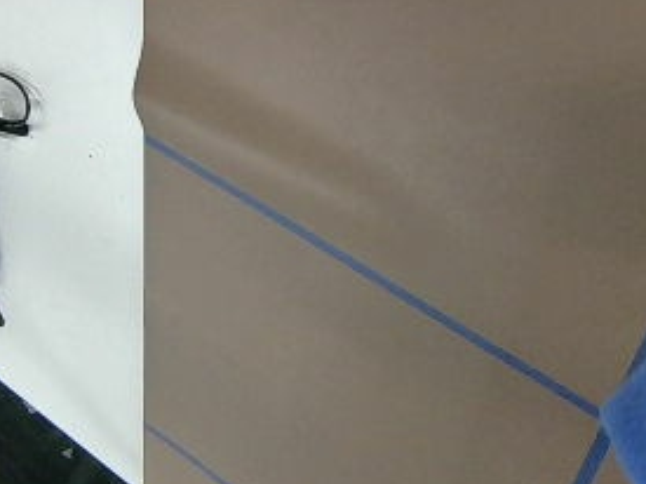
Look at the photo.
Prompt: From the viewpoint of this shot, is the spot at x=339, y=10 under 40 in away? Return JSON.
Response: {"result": true}

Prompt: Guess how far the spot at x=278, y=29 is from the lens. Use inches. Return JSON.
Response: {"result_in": 27.0}

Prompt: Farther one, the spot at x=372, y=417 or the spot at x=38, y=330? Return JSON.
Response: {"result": "spot at x=38, y=330"}

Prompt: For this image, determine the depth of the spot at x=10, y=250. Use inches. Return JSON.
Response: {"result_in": 53.2}

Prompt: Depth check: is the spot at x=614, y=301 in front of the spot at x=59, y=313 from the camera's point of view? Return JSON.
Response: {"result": true}

